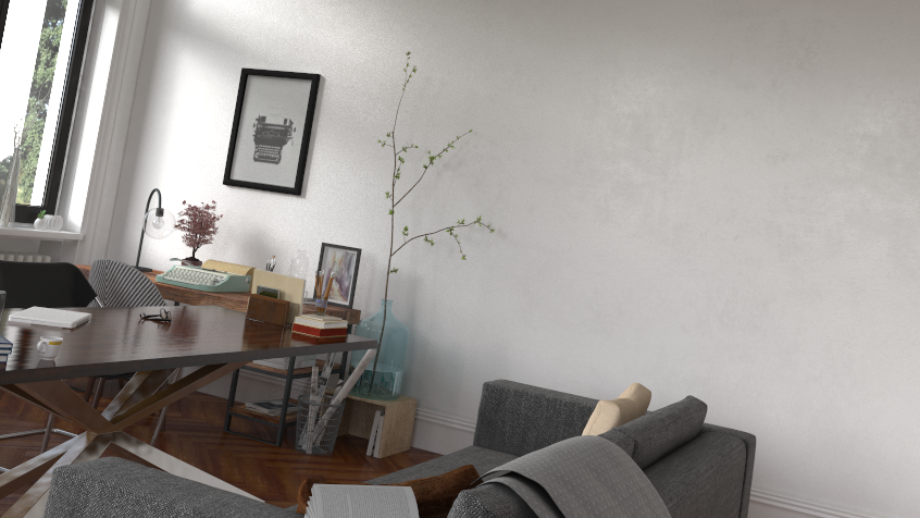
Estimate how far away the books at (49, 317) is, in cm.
376.1
